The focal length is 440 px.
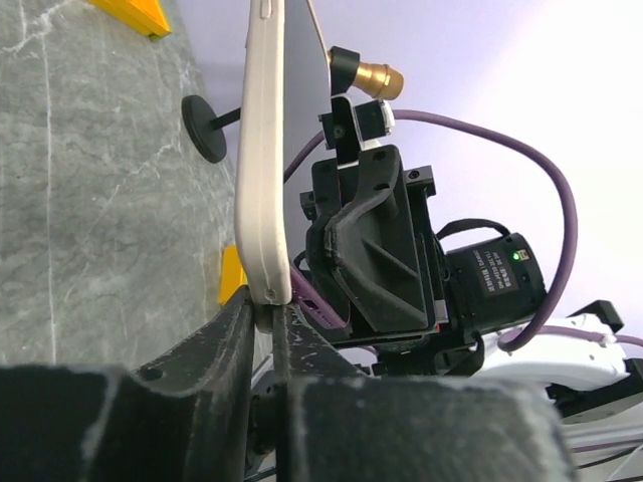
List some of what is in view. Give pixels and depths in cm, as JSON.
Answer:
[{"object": "cream phone case", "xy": [257, 171], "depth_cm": 11.4}]

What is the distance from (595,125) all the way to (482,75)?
0.19 metres

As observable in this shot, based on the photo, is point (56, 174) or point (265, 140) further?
point (56, 174)

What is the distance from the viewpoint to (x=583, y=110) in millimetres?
714

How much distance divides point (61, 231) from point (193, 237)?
212mm

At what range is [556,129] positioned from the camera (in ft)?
2.36

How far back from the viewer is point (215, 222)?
0.61m

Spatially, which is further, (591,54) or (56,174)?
(591,54)

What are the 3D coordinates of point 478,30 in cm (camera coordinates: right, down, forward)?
(24.7, -33.4, 71.1)

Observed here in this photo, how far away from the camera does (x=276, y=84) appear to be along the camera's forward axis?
12.4cm

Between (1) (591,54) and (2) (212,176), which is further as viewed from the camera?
(1) (591,54)

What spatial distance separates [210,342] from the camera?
9.1cm

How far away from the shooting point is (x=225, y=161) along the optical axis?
727mm

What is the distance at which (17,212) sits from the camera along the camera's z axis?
29.4 cm

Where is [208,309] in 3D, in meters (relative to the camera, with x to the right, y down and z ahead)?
(-0.138, 0.084, 0.517)

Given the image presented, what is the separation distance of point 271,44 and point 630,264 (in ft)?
2.63

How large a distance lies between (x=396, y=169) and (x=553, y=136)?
611mm

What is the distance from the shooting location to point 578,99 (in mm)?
712
